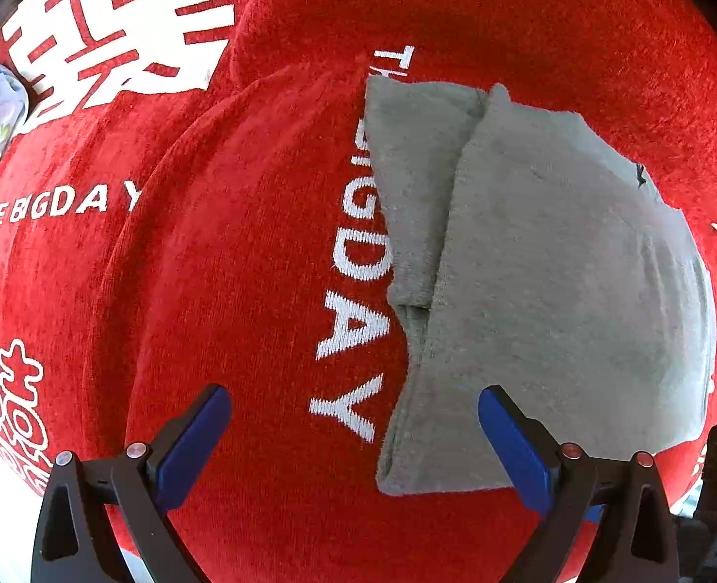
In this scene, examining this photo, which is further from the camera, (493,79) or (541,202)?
(493,79)

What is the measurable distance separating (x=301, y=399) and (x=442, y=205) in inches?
4.52

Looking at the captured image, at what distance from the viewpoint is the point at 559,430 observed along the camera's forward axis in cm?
11.5

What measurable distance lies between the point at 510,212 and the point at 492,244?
0.080 ft

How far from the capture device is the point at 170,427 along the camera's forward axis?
72mm

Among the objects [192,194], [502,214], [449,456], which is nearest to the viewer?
[449,456]

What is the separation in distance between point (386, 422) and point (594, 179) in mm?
211

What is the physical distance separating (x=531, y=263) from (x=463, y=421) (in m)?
0.08

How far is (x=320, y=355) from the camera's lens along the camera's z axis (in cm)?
13.2

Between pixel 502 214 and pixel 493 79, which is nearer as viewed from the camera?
pixel 502 214

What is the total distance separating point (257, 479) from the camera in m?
0.12

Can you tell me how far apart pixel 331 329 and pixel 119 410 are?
5.71 inches

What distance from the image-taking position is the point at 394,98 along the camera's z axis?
0.16 meters

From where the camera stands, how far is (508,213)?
0.450 feet

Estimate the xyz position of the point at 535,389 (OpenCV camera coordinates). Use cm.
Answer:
(8.6, 4.6, 12.1)

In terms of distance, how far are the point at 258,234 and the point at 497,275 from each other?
0.394ft

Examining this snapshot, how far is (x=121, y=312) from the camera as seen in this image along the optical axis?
13.9 centimetres

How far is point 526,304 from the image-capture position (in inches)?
5.03

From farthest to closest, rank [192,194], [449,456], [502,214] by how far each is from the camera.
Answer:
1. [192,194]
2. [502,214]
3. [449,456]

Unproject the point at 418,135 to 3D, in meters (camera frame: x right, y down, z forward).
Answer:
(0.034, -0.088, 0.152)

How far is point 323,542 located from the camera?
0.380 ft

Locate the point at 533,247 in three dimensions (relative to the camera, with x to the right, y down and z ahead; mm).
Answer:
(89, -23, 134)

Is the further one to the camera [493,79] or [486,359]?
[493,79]
